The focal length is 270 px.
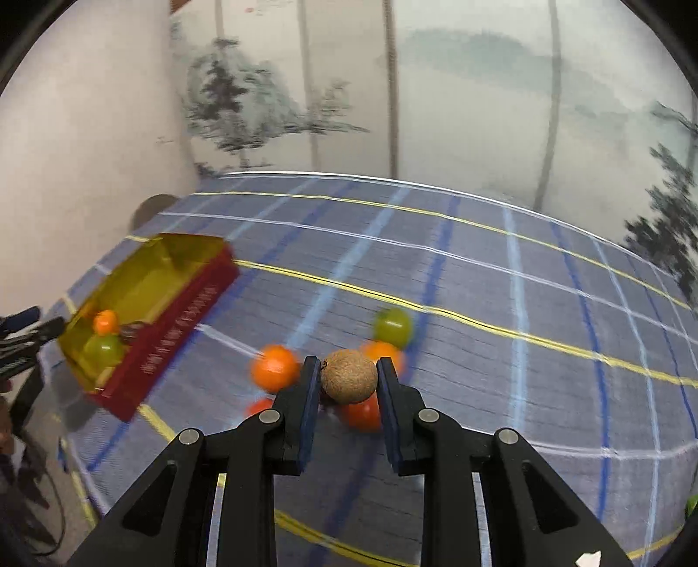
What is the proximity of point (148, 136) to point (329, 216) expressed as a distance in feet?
5.541

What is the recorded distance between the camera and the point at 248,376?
215 millimetres

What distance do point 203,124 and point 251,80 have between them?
0.489 meters

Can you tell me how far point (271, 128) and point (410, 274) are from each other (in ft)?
4.051

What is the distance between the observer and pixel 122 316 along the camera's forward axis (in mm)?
276

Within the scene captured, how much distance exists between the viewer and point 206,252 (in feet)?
1.073

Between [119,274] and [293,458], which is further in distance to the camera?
[119,274]

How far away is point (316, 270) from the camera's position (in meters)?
0.315

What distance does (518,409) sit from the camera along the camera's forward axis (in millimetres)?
171

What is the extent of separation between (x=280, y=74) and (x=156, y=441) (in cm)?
136.0

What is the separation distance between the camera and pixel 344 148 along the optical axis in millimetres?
957

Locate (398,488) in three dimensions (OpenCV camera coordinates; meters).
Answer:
(0.034, 0.127, 0.142)

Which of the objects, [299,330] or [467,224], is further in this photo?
[467,224]

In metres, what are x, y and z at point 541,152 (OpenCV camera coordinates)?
(0.573, -0.422, 0.545)

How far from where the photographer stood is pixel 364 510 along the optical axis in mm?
131

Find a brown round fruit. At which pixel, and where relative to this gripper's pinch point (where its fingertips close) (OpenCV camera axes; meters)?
[349,378], offset (0.000, -0.005, -0.029)

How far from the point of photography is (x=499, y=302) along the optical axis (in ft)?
0.846

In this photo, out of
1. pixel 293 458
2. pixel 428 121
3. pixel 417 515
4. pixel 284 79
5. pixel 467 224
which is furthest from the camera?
pixel 284 79
